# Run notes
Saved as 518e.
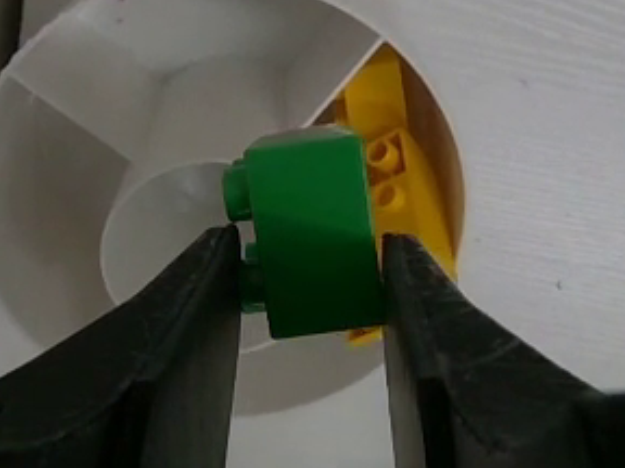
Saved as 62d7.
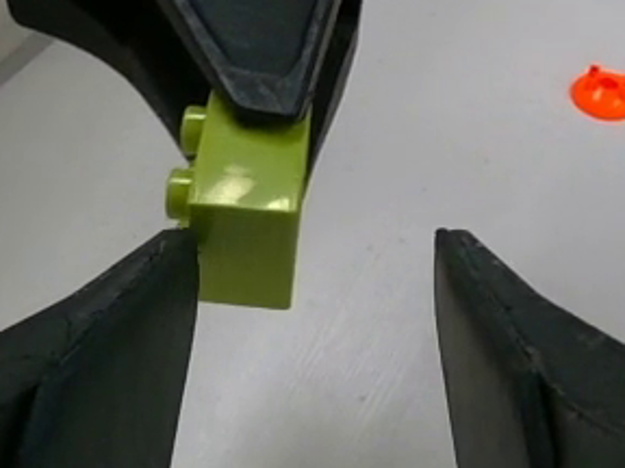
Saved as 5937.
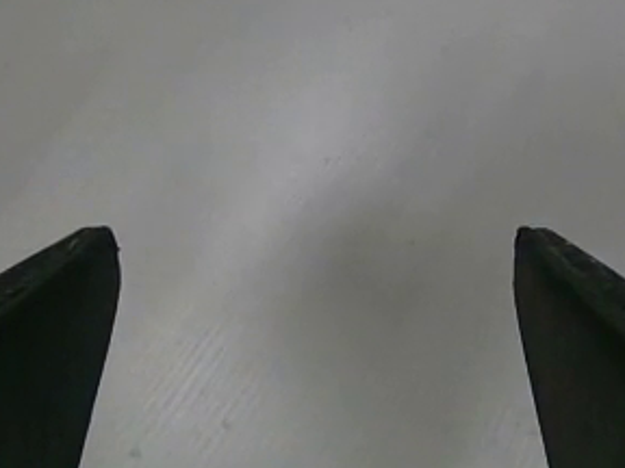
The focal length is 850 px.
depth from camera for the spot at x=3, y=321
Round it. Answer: Approximately 0.11m
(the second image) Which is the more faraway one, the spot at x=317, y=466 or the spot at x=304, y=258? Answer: The spot at x=304, y=258
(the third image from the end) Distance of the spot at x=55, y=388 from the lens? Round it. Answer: Approximately 0.08m
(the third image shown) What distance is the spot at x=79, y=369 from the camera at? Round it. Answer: Approximately 0.14m
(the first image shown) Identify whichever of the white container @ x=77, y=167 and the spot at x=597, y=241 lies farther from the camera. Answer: The spot at x=597, y=241
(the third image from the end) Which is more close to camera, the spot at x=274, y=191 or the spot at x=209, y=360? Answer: The spot at x=209, y=360
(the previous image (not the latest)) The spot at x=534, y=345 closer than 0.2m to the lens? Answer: Yes
